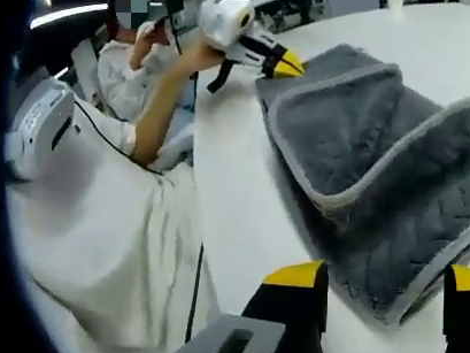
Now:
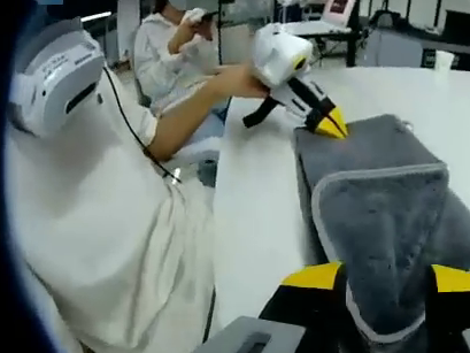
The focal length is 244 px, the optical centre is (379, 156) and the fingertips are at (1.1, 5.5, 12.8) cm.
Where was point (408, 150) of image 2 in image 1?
[361, 64]
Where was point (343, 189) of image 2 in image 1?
[298, 102]
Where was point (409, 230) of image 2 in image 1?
[364, 118]
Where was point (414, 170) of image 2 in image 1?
[364, 73]
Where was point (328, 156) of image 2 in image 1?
[287, 91]
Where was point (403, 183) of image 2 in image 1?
[355, 85]
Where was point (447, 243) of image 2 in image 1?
[407, 127]
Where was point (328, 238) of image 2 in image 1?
[286, 144]
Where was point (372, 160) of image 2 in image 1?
[326, 77]
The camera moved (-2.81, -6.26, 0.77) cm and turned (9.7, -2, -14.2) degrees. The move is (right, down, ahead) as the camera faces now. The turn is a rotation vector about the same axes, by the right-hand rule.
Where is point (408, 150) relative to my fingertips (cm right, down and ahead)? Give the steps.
Match in image 1: (361, 64)
Lens distortion: too large to triangulate
Depth by eye: about 33.6 cm
Right of the camera = (x - centre x) * depth / focal length = (408 - 379) * 33.6 / 244 = 4.0 cm
Down from the camera = (y - centre y) * depth / focal length = (150 - 156) * 33.6 / 244 = -0.8 cm
From the fingertips = (right, down, depth) - fingertips = (4.0, -0.8, 33.6) - (1.1, 5.5, 12.8) = (2.9, -6.3, 20.8) cm
If I closed now, would that point be between the fingertips? no
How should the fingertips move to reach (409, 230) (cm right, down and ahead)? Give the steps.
Match in image 1: (364, 118)
Lens distortion: small
Without the rotation = (364, 118) rotated by (-9.7, 2, 14.2) degrees = (377, 158)
Parallax in y = 158 - 230 = -72 px
Pixels from centre = 158 - 156 = 2 px
Depth = (focal length * move down - pixels from centre * move ahead) / parallax = (244 * (-6.26) - 2 * 0.77) / (-72) = (-1527.44 - 1.54) / (-72) = -1528.98 / (-72) = 21.2 cm
Right of the camera: about 2.7 cm
Down from the camera: about 6.7 cm
From the fingertips = (right, down, depth) - fingertips = (2.7, 6.7, 21.2) - (1.1, 5.5, 12.8) = (1.6, 1.2, 8.4) cm
If I closed now, would that point be between the fingertips? no
